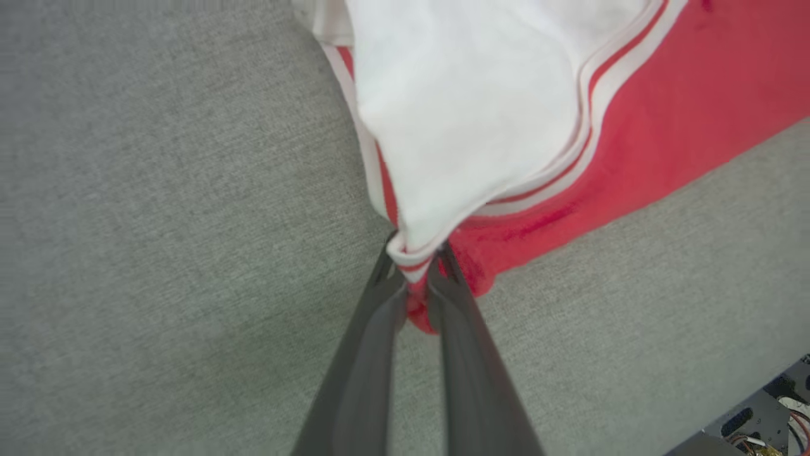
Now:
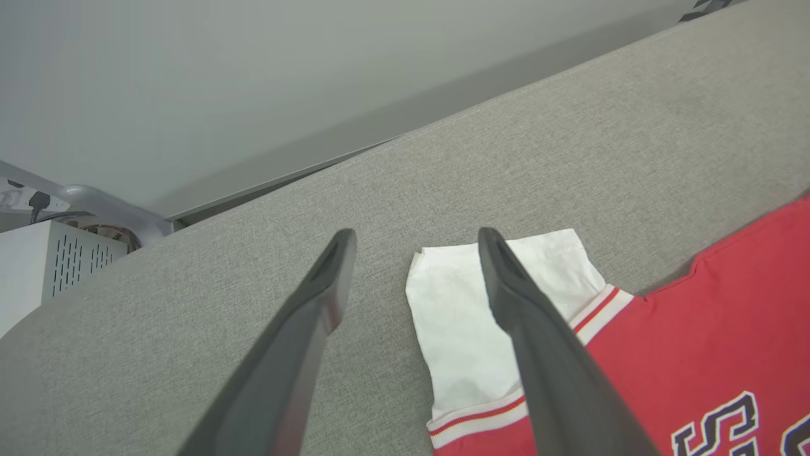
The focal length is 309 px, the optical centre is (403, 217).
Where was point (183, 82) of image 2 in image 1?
out of view
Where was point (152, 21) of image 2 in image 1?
out of view
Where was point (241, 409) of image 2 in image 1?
on the gripper
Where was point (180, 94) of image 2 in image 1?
out of view
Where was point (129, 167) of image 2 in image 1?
out of view
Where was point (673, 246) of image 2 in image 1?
out of view
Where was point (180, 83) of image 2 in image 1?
out of view
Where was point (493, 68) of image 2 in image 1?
out of view
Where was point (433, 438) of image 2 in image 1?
out of view
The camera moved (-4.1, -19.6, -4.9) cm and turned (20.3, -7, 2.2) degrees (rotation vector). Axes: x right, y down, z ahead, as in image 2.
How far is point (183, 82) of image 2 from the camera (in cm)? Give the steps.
Same point in image 1: out of view, so can't triangulate
Estimated depth ≈ 33.5 cm
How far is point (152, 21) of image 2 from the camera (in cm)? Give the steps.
Same point in image 1: out of view, so can't triangulate
Estimated depth ≈ 27.0 cm
